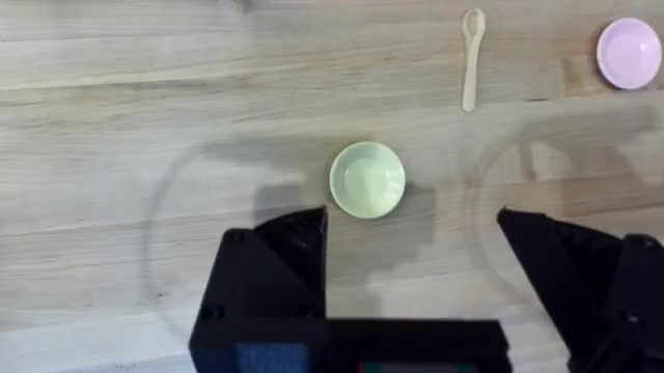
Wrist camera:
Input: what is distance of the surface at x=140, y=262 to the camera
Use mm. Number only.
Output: 377
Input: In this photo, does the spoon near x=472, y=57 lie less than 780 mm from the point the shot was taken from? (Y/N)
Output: Y
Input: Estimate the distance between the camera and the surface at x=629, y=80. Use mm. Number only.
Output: 430
